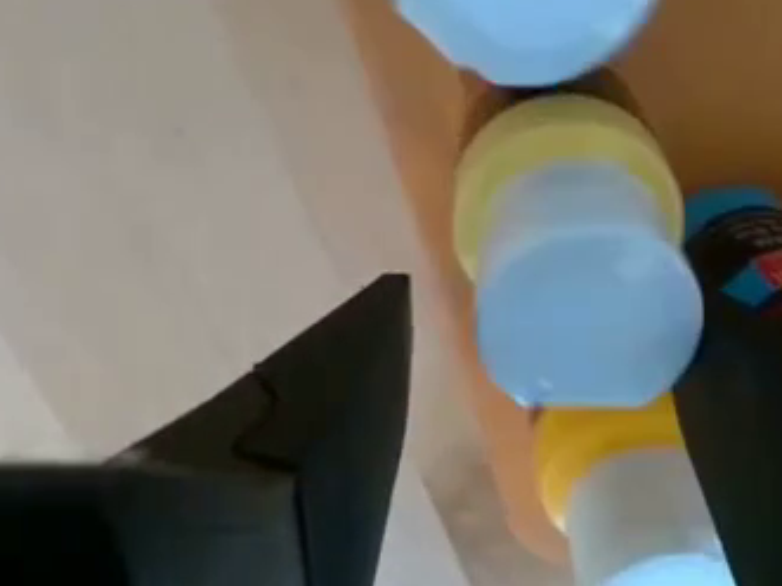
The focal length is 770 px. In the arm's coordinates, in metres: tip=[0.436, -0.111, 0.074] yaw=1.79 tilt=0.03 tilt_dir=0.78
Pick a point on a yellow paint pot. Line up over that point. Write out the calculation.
Yellow paint pot: pixel (577, 270)
Spot straight below the gripper: (547, 309)
Offset right in the image ≈ 0.002 m
Offset up in the image ≈ 0.016 m
Image right, in the arm's axes = (cos(yaw), sin(yaw)) = (cos(1.79), sin(1.79)) = (-0.217, 0.976)
Image up, in the arm's axes = (-sin(yaw), cos(yaw)) = (-0.976, -0.217)
Move = offset right × image right + offset up × image up = 0.002 × (-0.217, 0.976) + 0.016 × (-0.976, -0.217) = (-0.016, -0.002) m
Goal = tip + move = (0.436, -0.111) + (-0.016, -0.002) = (0.420, -0.113) m
Distance to move = √((-0.016)² + (-0.002)²) = 0.016 m
Lined up to begin with (within 0.02 m)? 0.016 < 0.02, so yes
